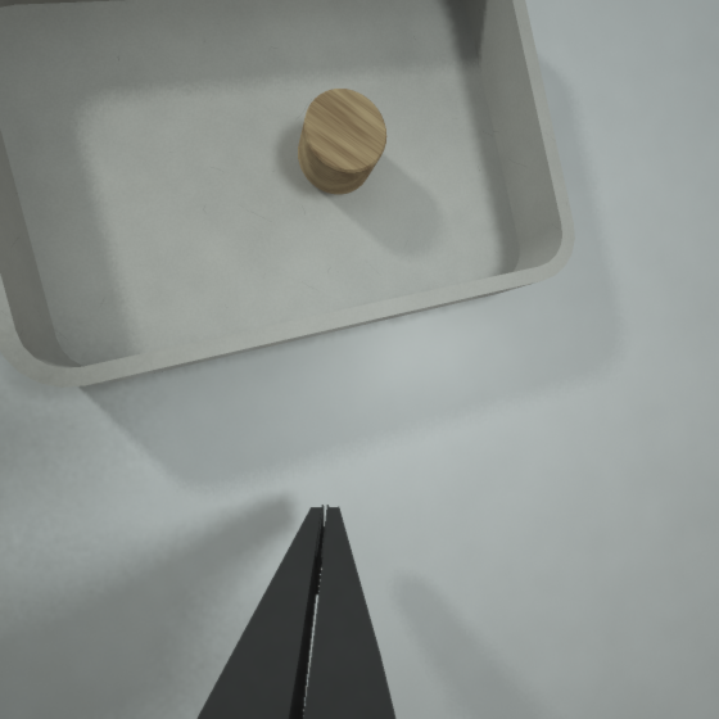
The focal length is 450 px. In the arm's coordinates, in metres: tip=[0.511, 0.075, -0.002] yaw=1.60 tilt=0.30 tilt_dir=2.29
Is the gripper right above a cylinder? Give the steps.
Cylinder: at (340, 140)
Going straight down, the gripper lands at: (314, 497)
Offset right in the image ≈ 0.007 m
Offset up in the image ≈ 0.125 m
Image right, in the arm's axes = (cos(yaw), sin(yaw)) = (cos(1.60), sin(1.60)) = (-0.029, 1.000)
Image up, in the arm's axes = (-sin(yaw), cos(yaw)) = (-1.000, -0.029)
Move = offset right * image right + offset up * image up = 0.007 * (-0.029, 1.000) + 0.125 * (-1.000, -0.029) = (-0.125, 0.003) m
Goal = tip + move = (0.511, 0.075) + (-0.125, 0.003) = (0.386, 0.078) m
Distance to move = sqrt((-0.125)^2 + 0.003^2) = 0.125 m
Lined up (within 0.02 m)? 0.125 >= 0.02, so no
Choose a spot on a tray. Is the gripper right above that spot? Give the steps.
Tray: at (217, 191)
Going straight down, the gripper lands at: (314, 497)
Offset right in the image ≈ -0.034 m
Offset up in the image ≈ 0.112 m
Image right, in the arm's axes = (cos(yaw), sin(yaw)) = (cos(1.60), sin(1.60)) = (-0.029, 1.000)
Image up, in the arm's axes = (-sin(yaw), cos(yaw)) = (-1.000, -0.029)
Move = offset right * image right + offset up * image up = -0.034 * (-0.029, 1.000) + 0.112 * (-1.000, -0.029) = (-0.111, -0.037) m
Goal = tip + move = (0.511, 0.075) + (-0.111, -0.037) = (0.400, 0.038) m
Distance to move = sqrt((-0.111)^2 + (-0.037)^2) = 0.117 m
Lined up (within 0.02 m)? 0.117 >= 0.02, so no
